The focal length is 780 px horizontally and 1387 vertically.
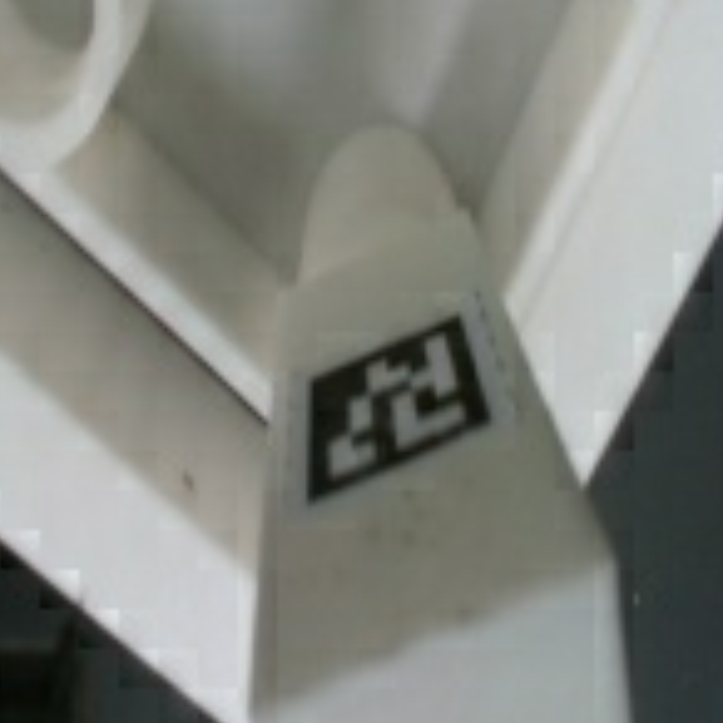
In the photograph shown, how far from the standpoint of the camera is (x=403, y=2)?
0.146 meters

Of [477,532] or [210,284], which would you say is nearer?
[477,532]

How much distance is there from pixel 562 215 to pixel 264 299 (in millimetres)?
58

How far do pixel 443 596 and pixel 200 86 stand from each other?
9.9 centimetres

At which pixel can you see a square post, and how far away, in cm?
[408, 482], 8.2 cm

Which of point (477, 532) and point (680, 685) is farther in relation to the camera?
point (680, 685)

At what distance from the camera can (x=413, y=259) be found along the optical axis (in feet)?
0.388

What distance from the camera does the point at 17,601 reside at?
0.187 metres

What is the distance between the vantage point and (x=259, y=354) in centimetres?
14.5

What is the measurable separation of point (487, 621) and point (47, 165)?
9.3cm

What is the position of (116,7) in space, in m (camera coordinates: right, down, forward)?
(-0.038, -0.031, 0.121)

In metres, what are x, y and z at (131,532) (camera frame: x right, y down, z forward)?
(-0.043, 0.018, 0.147)

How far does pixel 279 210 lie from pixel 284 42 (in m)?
0.020

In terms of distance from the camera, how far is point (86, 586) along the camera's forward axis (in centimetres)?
15.1

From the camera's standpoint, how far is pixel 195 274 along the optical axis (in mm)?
143

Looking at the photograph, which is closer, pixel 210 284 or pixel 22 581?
pixel 210 284

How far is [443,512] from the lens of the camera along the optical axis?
77 millimetres

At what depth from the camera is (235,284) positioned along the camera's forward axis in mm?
150
